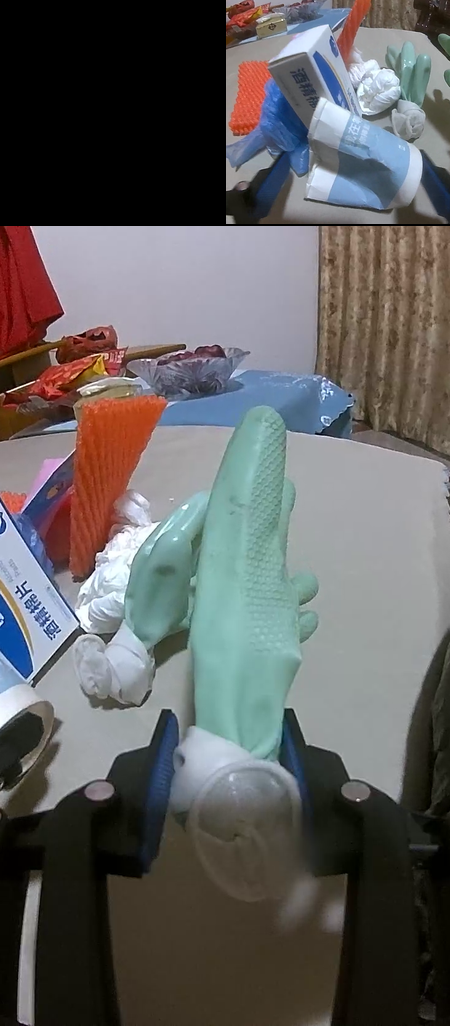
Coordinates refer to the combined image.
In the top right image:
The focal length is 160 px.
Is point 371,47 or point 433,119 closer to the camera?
point 433,119

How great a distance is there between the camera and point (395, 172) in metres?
0.085

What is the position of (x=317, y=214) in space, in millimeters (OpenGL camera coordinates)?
(-18, -84, -114)

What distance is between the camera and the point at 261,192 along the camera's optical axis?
0.071 m

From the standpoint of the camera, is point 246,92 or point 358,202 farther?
point 246,92

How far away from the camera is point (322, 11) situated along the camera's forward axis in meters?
0.825

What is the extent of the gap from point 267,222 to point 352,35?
0.211m

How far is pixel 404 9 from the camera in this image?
1.643 metres

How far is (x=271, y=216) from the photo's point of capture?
111 millimetres

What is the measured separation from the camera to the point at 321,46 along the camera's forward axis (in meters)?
0.097

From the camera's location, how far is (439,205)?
0.208 ft

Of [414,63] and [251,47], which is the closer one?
[414,63]

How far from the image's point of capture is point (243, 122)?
0.576 ft

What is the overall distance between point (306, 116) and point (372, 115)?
0.100m

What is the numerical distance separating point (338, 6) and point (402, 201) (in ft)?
8.747

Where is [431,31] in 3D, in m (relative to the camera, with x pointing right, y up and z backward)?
(0.706, 0.619, -0.973)

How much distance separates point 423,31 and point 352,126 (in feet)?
4.279
